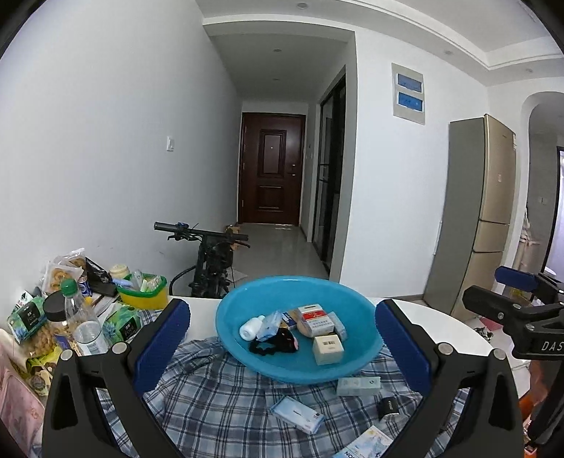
Give me the range from the camera to the spot at x=160, y=232. Use feet. A rough figure will do. Digits only.
4
Give me the range from the camera to the spot at x=274, y=65. Use feet. A rough figure will do. Digits only.
7
Give me the range from the camera to the spot at x=232, y=231. Use feet. A rough figure will do. Digits only.
10
Give me the range from the camera to the spot at x=226, y=118. Use feet. A rough figure will do. Digits only.
9
Give me the range from the camera to the spot at x=466, y=182. Use feet. A rough figure will do. Digits only.
4
Give me the range from the camera to the spot at x=294, y=250. Use feet. A rough figure will do. Digits only.
10
